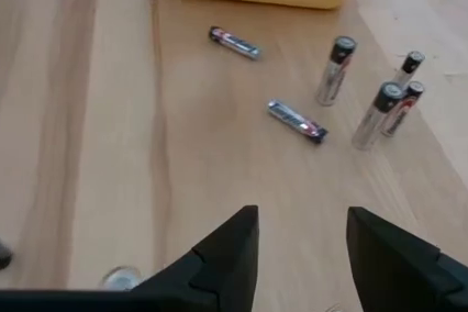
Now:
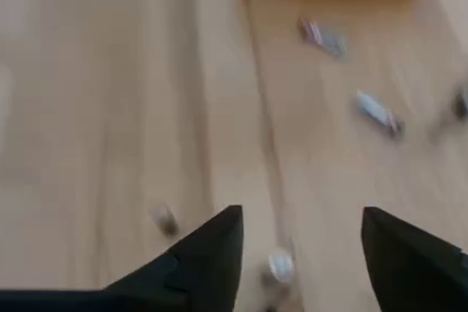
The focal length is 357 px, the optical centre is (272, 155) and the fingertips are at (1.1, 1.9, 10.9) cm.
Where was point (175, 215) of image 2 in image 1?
out of view
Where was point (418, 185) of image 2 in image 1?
[342, 194]
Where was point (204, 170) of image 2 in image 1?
[68, 179]
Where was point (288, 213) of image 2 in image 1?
[173, 227]
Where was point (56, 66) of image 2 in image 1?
out of view
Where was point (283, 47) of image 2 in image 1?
[191, 52]
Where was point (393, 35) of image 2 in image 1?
[314, 44]
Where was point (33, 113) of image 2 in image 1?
out of view
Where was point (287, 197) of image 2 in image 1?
[175, 208]
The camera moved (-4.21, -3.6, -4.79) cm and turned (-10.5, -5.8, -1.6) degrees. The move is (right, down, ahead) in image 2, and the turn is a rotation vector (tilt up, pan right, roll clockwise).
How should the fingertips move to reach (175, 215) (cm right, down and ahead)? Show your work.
Match in image 1: out of view, so can't triangulate
Depth ≈ 22.9 cm
Right of the camera = (x − centre x) × depth / focal length = (175 − 272) × 22.9 / 357 = -6.2 cm
Down from the camera = (y − centre y) × depth / focal length = (215 − 155) × 22.9 / 357 = 3.8 cm
From the fingertips = (right, down, depth) − fingertips = (-6.2, 3.8, 22.9) − (1.1, 1.9, 10.9) = (-7.3, 1.9, 12.0) cm
Between the fingers? no
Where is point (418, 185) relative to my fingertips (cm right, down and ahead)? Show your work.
Match in image 1: (342, 194)
Lens distortion: small
Without the rotation = (342, 194) rotated by (10.5, 5.8, 1.6) degrees = (380, 131)
Shift in y = 131 − 185 = -54 px
Pixels from centre = 131 − 155 = -24 px
Depth = (focal length × move down − pixels from centre × move ahead) / shift = (357 × (-3.6) − (-24) × (-4.79)) / (-54) = (-1285.2 − 114.96) / (-54) = -1400.16 / (-54) = 25.9 cm
Right of the camera = (x − centre x) × depth / focal length = (418 − 272) × 25.9 / 357 = 10.6 cm
Down from the camera = (y − centre y) × depth / focal length = (185 − 155) × 25.9 / 357 = 2.2 cm
From the fingertips = (right, down, depth) − fingertips = (10.6, 2.2, 25.9) − (1.1, 1.9, 10.9) = (9.5, 0.3, 15.0) cm
Between the fingers? no
